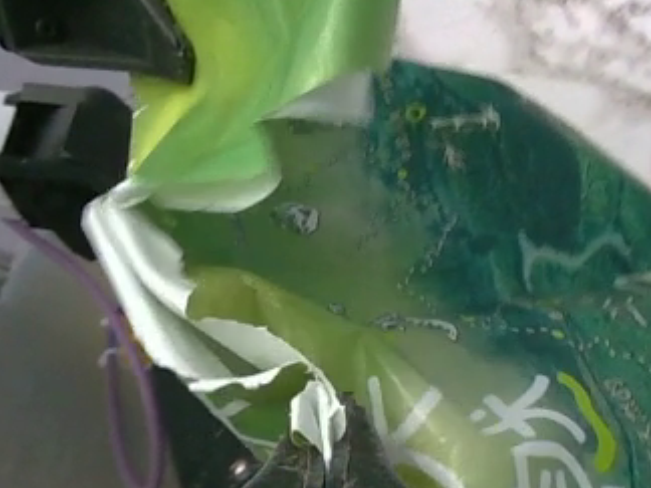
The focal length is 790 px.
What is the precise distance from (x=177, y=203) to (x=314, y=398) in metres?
0.049

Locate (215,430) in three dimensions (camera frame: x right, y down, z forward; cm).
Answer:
(-6.5, 11.2, 46.8)

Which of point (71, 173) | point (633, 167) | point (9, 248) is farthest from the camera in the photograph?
point (9, 248)

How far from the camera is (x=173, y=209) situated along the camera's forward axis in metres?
0.155

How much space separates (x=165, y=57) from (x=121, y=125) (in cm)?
28.3

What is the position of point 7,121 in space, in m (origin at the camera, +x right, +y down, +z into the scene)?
(-0.184, -0.070, 0.474)

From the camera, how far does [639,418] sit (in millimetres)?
156

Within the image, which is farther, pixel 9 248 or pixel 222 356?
pixel 9 248

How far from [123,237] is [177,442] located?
36.7cm

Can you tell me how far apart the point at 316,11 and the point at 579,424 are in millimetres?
99

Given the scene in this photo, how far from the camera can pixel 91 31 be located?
24.5 cm

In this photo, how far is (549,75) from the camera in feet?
1.334

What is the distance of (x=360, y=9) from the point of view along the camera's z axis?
163 mm

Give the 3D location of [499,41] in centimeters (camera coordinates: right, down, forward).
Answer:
(9.8, -11.3, 44.7)

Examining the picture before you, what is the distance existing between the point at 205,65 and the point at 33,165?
11.10 inches

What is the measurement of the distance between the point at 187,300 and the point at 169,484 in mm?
375

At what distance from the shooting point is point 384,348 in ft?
0.497

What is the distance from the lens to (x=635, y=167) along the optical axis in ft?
1.126

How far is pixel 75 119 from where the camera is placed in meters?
0.469

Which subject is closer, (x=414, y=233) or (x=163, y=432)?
(x=414, y=233)

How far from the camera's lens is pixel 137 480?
50.3cm

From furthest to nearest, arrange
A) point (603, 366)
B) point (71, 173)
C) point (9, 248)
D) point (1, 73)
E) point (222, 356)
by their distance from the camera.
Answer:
point (9, 248)
point (1, 73)
point (71, 173)
point (603, 366)
point (222, 356)

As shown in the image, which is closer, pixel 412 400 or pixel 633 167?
pixel 412 400
